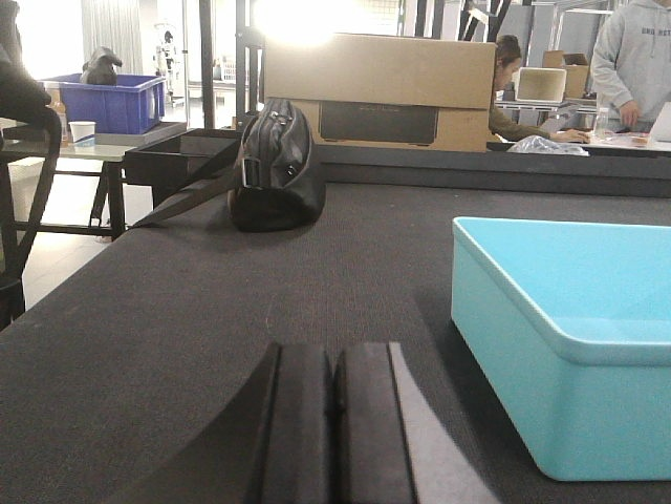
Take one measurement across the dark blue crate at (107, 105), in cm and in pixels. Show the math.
Actual size: about 14.8 cm
Edges: (107, 133), (108, 86)
Apparent size = sqrt((108 - 107)^2 + (133 - 86)^2) = 47 px
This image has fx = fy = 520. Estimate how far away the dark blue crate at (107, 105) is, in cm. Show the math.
Distance from the camera = focal length * actual size / apparent size = 520 * 14.8 / 47 = 163.7 cm
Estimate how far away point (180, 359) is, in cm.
42.7
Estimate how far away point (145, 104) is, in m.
1.774
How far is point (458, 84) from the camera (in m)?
1.065
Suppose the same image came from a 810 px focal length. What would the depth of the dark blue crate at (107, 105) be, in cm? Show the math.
Distance from the camera = focal length * actual size / apparent size = 810 * 14.8 / 47 = 255.1 cm
